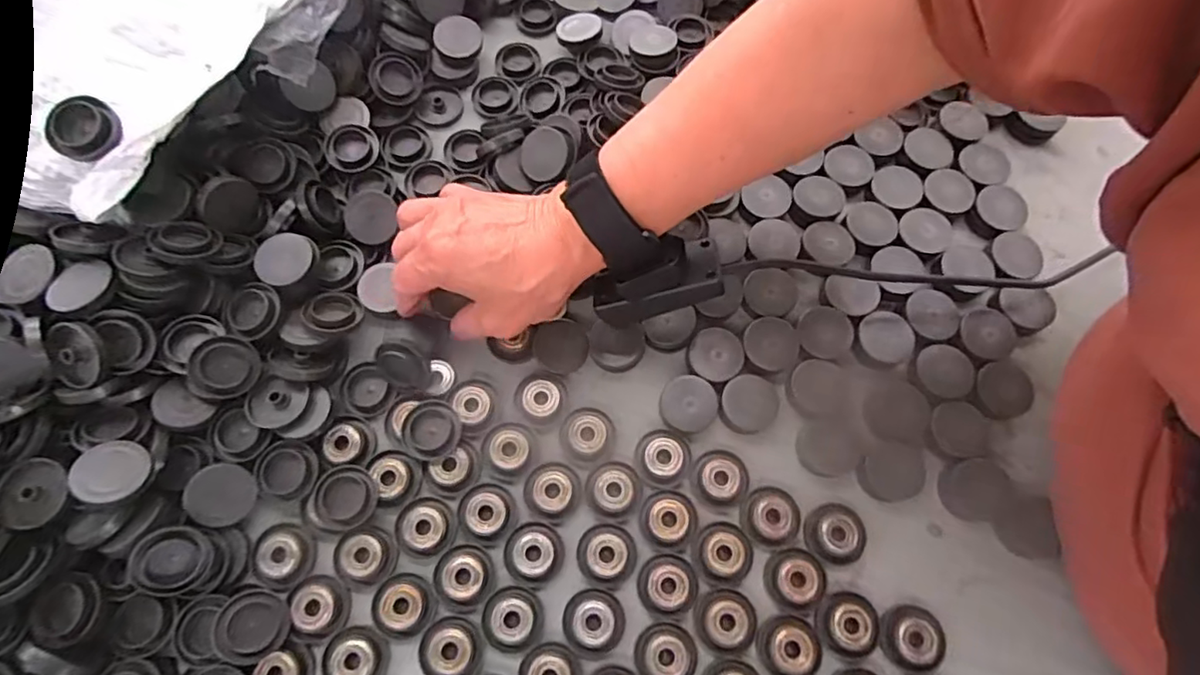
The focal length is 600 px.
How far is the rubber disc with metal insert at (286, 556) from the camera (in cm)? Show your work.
Opposite edges: (282, 523), (282, 590)
True span ≈ 3.6 cm
Span in the image = 590 - 523 = 67 px
Distance from the camera = focal length * true span / span in the image = 600 * 3.6 / 67 = 32.2 cm
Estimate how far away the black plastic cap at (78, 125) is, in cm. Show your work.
Opposite edges: (44, 129), (122, 129)
True span ≈ 3.9 cm
Span in the image = 122 - 44 = 78 px
Distance from the camera = focal length * true span / span in the image = 600 * 3.9 / 78 = 30.0 cm
